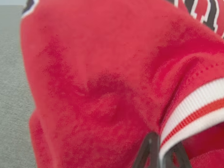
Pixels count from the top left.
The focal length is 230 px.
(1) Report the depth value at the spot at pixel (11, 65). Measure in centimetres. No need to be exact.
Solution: 32
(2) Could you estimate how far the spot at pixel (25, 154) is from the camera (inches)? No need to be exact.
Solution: 8
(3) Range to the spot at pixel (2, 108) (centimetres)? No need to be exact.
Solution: 26
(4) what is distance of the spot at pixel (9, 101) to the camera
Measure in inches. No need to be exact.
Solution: 11
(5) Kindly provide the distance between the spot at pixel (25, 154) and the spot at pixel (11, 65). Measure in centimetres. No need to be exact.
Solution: 14
